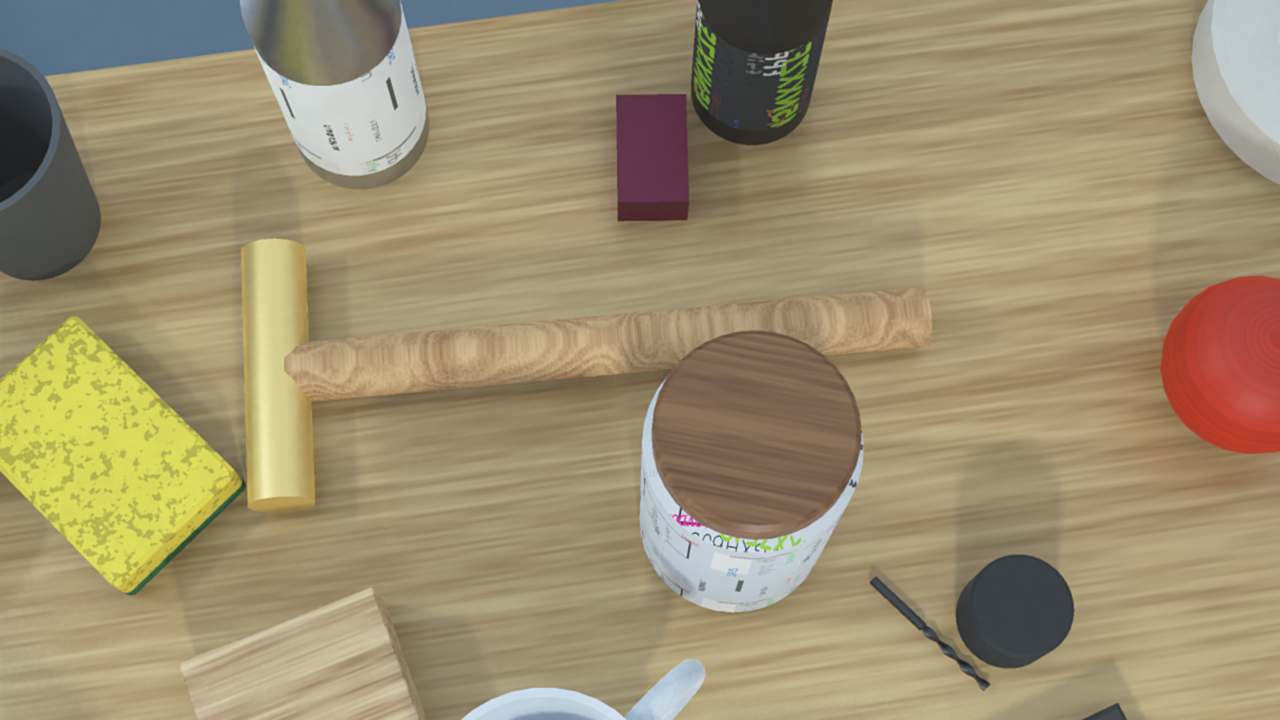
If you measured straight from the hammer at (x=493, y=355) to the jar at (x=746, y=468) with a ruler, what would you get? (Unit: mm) 170 millimeters
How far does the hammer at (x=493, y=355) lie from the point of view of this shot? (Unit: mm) 689 millimeters
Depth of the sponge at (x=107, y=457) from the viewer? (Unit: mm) 676 millimeters
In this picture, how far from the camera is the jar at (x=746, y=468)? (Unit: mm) 553 millimeters
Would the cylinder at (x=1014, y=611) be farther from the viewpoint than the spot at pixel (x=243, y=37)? No
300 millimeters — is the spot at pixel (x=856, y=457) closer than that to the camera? No
